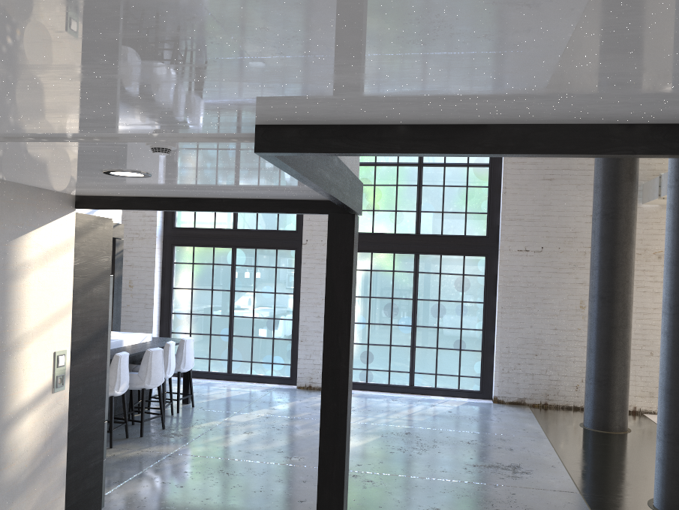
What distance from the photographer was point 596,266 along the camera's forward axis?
8.51 meters

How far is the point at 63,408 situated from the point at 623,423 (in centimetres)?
684

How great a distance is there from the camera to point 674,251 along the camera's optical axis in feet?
18.0

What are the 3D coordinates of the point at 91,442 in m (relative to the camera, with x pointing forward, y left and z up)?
(4.67, 1.77, -1.33)

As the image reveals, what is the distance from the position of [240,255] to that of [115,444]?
15.6ft

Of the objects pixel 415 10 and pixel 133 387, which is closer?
pixel 415 10

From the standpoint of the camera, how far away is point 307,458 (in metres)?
6.54

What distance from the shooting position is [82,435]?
4550 mm

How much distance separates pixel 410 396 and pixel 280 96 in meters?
9.00

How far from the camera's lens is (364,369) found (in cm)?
1059

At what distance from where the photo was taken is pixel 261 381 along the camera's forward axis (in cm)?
1082

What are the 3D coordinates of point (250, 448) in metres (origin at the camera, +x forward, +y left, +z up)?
(6.80, 0.92, -2.00)

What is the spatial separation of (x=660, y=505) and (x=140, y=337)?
5.97m

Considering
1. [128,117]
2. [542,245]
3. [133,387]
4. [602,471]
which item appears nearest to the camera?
[128,117]

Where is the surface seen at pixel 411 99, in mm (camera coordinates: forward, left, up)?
(1649, -176, 380)

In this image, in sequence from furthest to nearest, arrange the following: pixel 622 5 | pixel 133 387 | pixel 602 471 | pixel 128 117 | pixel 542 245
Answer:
pixel 542 245 > pixel 133 387 > pixel 602 471 > pixel 128 117 > pixel 622 5

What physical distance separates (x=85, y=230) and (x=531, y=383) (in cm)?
733

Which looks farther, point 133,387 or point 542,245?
point 542,245

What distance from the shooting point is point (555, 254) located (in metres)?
9.87

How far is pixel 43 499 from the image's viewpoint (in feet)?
13.1

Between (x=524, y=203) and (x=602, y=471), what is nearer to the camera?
(x=602, y=471)

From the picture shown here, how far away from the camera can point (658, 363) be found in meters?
9.58

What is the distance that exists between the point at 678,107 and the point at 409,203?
8.95m
